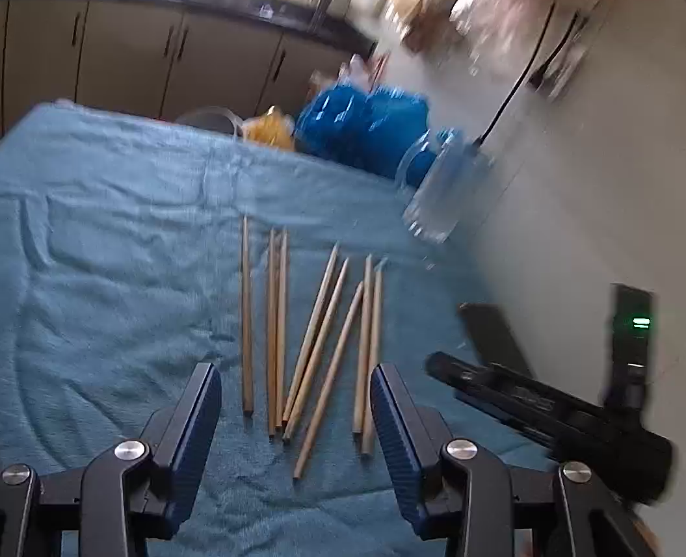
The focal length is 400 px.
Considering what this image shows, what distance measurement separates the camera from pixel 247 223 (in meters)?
0.44

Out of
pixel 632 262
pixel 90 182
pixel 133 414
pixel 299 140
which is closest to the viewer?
pixel 133 414

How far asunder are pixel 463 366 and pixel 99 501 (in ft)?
0.74

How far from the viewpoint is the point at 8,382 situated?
200mm

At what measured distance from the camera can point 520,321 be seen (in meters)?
0.65

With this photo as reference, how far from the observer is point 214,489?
0.757ft

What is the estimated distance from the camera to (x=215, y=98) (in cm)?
134.8

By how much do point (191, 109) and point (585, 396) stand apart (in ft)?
4.98

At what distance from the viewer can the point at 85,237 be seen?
0.32 m

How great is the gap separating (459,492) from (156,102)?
1592 millimetres

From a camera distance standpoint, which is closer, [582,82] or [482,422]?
[482,422]

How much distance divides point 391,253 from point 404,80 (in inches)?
32.43

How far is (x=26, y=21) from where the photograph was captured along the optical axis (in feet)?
2.88

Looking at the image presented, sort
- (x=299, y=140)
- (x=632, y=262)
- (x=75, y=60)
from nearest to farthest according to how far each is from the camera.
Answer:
(x=632, y=262)
(x=299, y=140)
(x=75, y=60)

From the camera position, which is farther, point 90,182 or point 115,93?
point 115,93

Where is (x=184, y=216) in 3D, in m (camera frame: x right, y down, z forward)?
(-0.171, -0.068, 0.404)

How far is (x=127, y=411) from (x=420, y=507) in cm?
23.8

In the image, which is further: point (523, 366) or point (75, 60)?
point (75, 60)

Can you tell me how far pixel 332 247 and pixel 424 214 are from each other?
0.19 metres

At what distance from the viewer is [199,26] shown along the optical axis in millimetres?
1135

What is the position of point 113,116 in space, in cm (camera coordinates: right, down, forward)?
(-33.4, -24.1, 48.4)

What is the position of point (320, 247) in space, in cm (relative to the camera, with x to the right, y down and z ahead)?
(-2.7, -3.6, 46.7)

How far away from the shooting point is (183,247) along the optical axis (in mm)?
373
